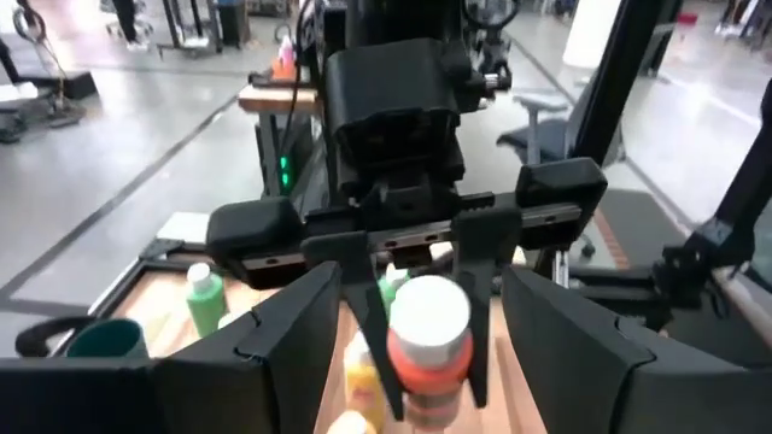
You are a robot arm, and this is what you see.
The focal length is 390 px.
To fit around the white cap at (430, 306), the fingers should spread 28 mm.
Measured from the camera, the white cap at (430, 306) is 146 mm away.
